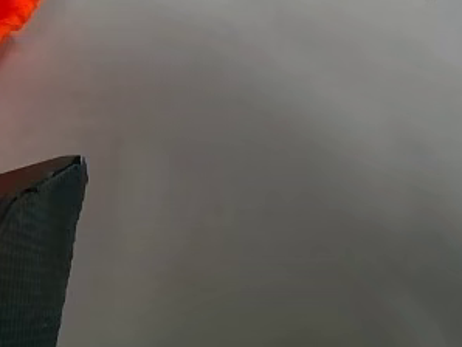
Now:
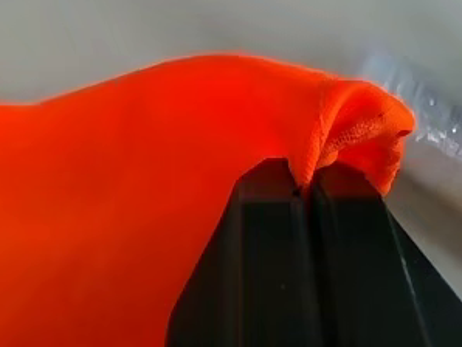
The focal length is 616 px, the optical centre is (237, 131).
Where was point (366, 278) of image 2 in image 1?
on the gripper
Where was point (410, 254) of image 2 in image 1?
on the gripper
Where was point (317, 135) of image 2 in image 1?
moved
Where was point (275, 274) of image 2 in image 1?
on the gripper
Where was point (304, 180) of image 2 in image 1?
on the gripper
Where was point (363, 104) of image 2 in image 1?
moved
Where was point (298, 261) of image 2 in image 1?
on the gripper
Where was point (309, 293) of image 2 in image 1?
on the gripper
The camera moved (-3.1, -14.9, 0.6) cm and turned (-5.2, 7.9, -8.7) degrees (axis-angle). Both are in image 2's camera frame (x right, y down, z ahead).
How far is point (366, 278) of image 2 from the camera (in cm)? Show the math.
In image 1: it moves with the camera, so can't triangulate
Estimated depth ≈ 6.5 cm
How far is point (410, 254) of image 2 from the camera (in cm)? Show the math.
In image 1: it moves with the camera, so can't triangulate
Estimated depth ≈ 6.9 cm
